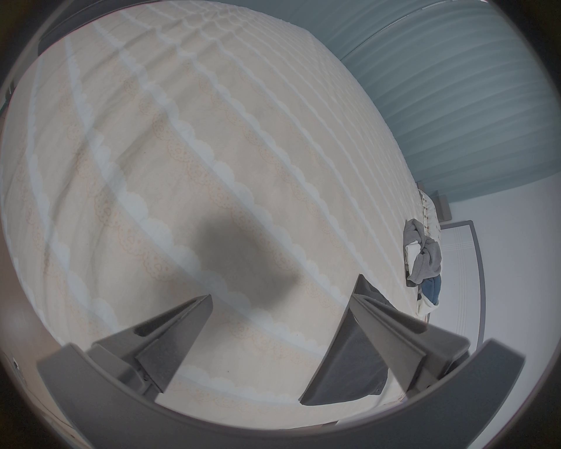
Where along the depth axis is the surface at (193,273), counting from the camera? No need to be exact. 0.11 meters
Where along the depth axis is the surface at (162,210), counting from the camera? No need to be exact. 0.10 meters
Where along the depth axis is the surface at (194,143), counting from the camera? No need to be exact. 0.12 meters
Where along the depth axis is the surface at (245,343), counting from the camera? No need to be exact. 0.12 meters
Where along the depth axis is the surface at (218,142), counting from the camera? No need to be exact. 0.13 meters
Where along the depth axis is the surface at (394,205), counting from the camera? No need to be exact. 0.41 meters
